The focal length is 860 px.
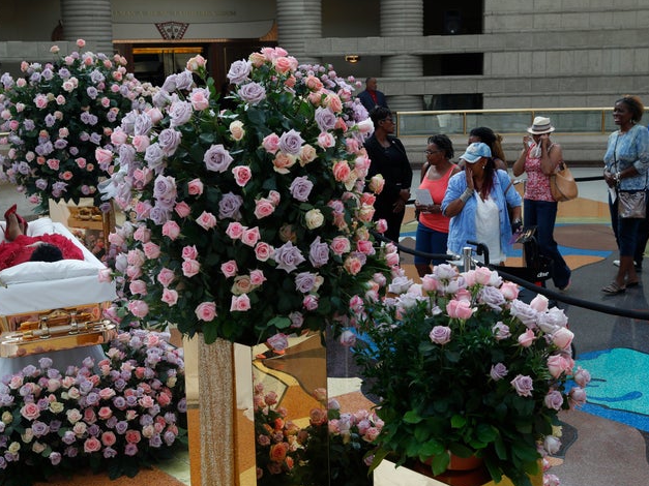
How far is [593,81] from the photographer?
74.6 ft

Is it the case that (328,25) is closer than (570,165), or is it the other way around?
(570,165)

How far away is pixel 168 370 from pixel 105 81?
3.54m

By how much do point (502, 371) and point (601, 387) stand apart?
2718 mm

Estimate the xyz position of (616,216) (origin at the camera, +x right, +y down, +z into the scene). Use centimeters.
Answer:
(271, -25, 794)

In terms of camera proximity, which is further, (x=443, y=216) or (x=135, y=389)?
(x=443, y=216)

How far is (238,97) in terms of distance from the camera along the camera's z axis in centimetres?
305

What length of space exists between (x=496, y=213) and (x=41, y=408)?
3087 mm

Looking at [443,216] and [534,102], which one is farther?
[534,102]

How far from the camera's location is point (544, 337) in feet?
9.71

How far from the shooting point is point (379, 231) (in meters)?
3.39

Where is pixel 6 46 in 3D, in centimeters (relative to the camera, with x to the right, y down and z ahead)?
(-797, -495, 2146)

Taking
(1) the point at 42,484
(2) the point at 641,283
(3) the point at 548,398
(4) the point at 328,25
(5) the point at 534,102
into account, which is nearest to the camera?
(3) the point at 548,398

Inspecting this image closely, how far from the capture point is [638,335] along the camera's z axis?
6.25 metres

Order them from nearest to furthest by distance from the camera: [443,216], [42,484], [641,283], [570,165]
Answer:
[42,484] → [443,216] → [641,283] → [570,165]

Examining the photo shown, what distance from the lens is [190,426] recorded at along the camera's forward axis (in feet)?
11.0

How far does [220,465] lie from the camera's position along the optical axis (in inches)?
128

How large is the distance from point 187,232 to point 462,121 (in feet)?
45.4

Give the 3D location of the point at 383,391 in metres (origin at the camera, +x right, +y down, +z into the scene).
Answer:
(0.21, 0.54, 3.10)

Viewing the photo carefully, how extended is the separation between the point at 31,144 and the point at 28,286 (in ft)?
9.16

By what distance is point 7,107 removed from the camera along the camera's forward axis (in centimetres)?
713

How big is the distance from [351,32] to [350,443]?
24.8 meters

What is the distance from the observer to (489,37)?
23.4 meters
